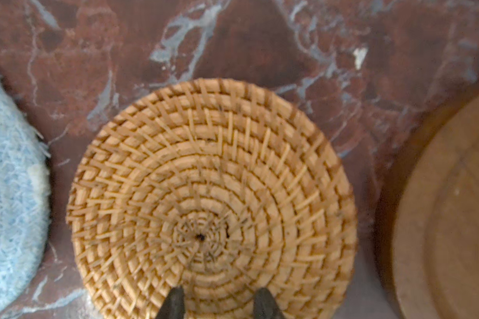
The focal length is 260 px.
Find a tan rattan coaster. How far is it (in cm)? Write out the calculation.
Pixel: (211, 198)
Edges: (88, 291), (341, 162)
Span in pixels = sqrt((341 - 88)**2 + (291 - 162)**2) = 284 px
Real span ~ 10.5 cm
Depth = focal length * real span / span in pixels = 260 * 10.5 / 284 = 9.6 cm
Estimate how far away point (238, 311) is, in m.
0.098
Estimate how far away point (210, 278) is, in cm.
9.8
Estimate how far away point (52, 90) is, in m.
0.102
